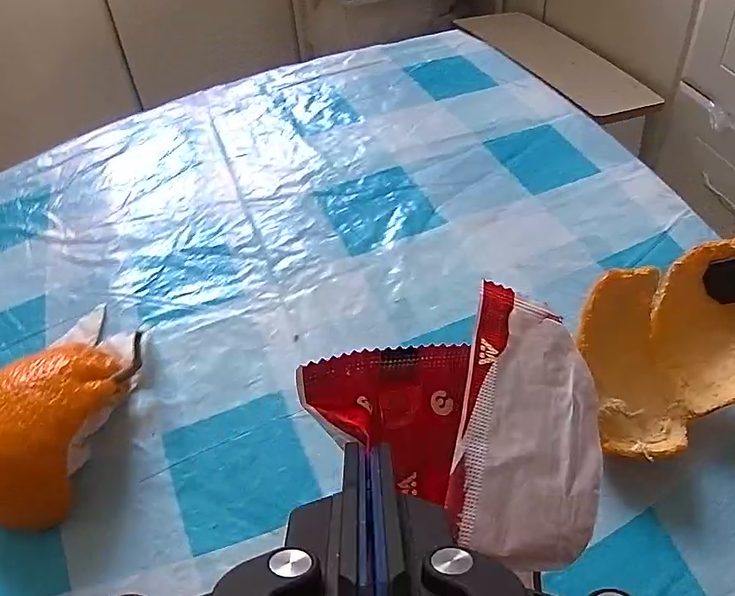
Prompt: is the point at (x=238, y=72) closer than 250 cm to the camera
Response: Yes

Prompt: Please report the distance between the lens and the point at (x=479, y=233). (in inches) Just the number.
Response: 10.4

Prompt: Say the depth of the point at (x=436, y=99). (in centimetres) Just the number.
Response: 34.7

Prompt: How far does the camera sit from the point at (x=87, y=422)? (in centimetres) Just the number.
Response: 18.0

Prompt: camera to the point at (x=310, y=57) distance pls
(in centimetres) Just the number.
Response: 106.6

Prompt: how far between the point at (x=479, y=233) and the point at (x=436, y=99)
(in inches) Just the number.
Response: 5.4

